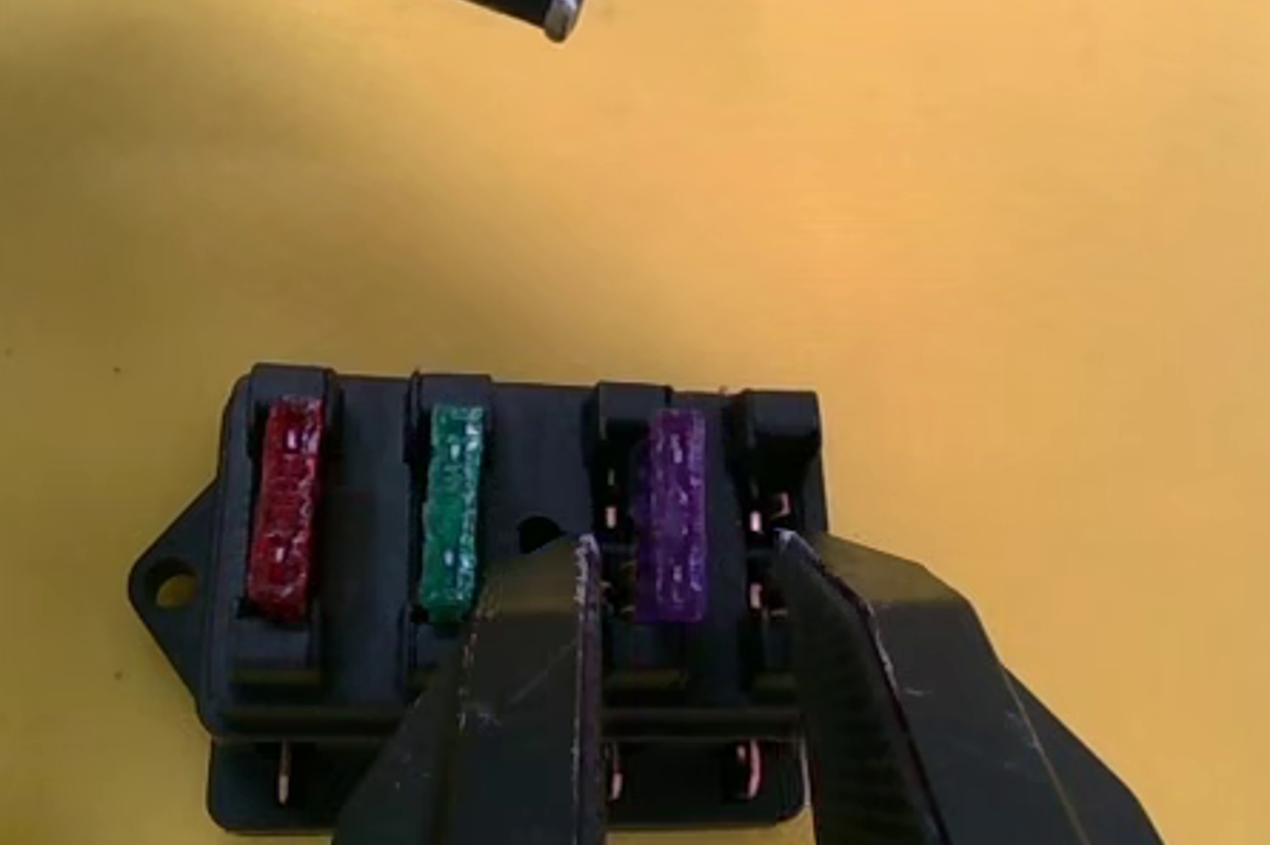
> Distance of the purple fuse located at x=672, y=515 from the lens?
11.7 cm
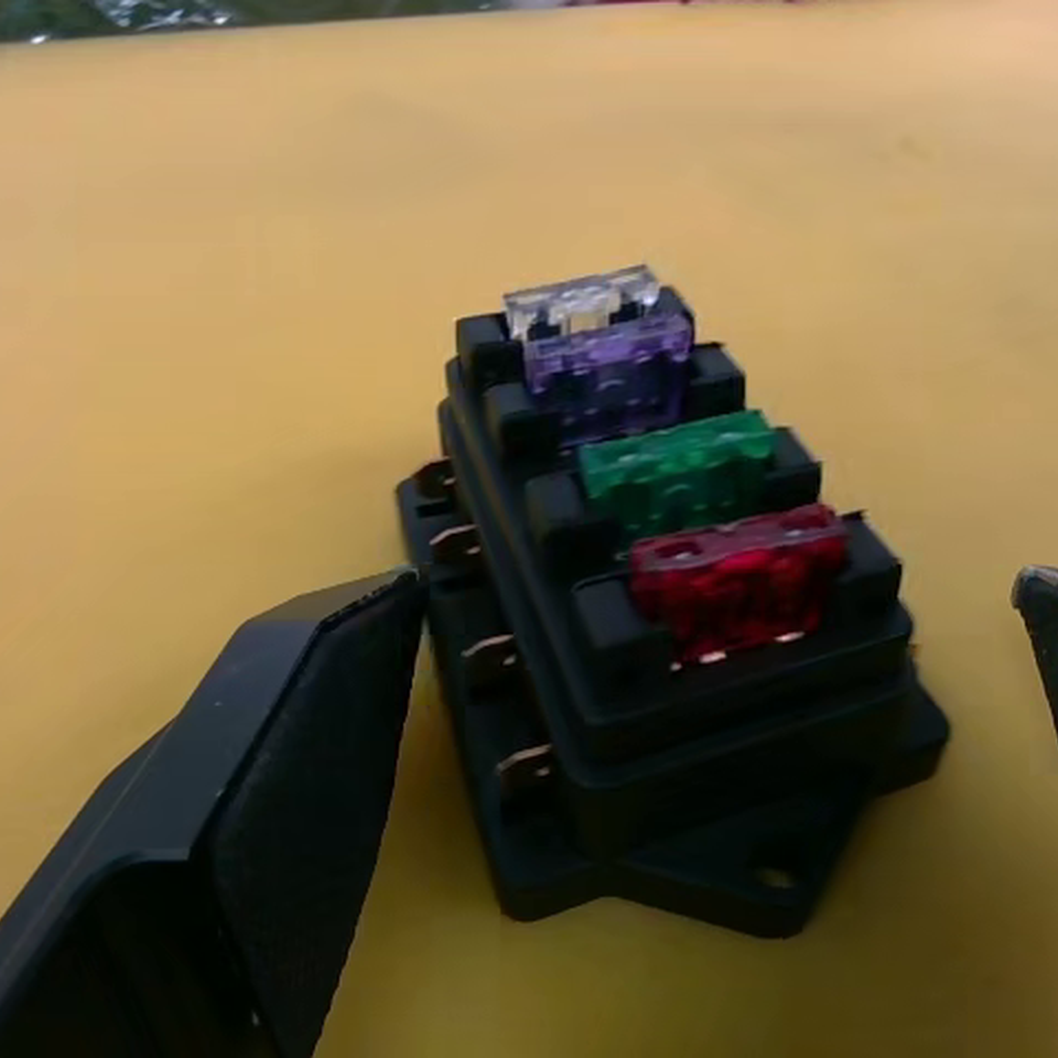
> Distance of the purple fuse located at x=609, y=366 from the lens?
10.6 cm
